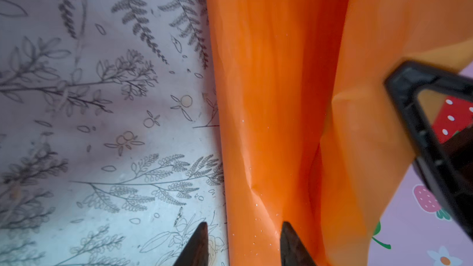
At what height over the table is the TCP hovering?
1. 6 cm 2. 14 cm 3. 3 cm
1
